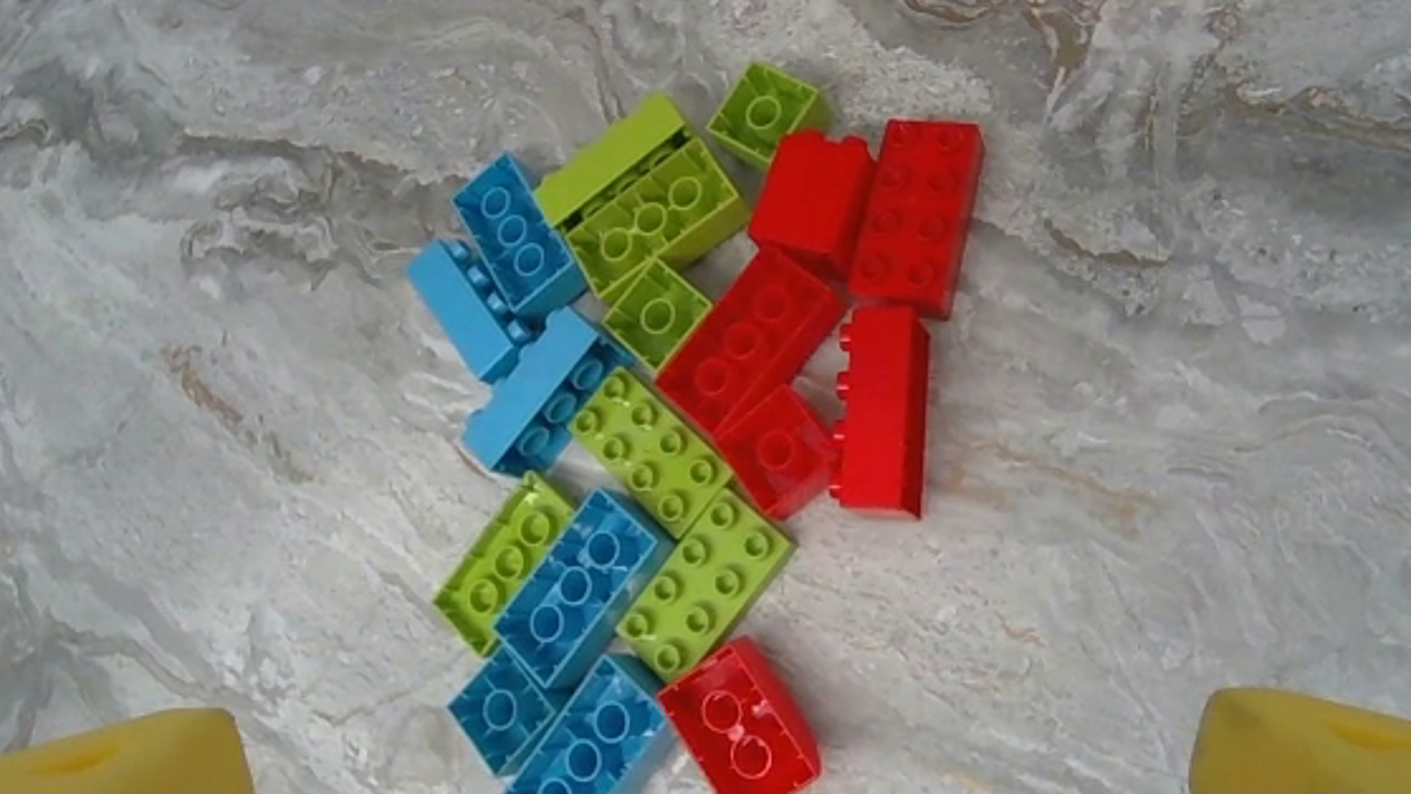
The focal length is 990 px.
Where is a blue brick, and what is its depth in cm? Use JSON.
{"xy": [600, 749], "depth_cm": 32.1}
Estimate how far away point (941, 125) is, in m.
0.332
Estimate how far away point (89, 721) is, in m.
0.440
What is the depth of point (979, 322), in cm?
33.0
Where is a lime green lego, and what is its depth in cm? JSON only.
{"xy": [732, 555], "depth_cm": 33.3}
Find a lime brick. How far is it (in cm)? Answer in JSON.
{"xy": [630, 428], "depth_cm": 36.0}
